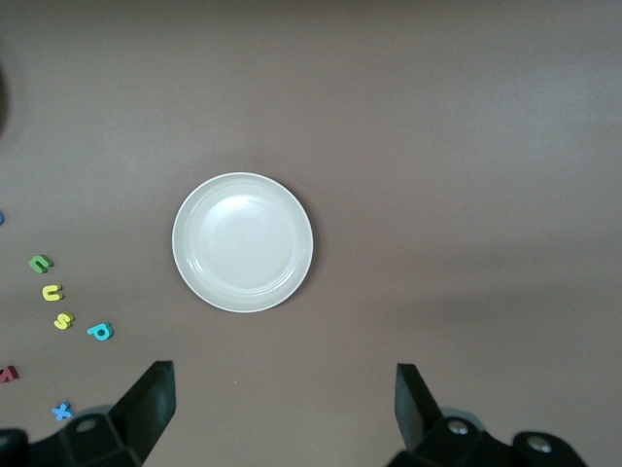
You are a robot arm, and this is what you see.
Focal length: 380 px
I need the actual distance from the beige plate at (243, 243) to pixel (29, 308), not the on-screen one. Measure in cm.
35.2
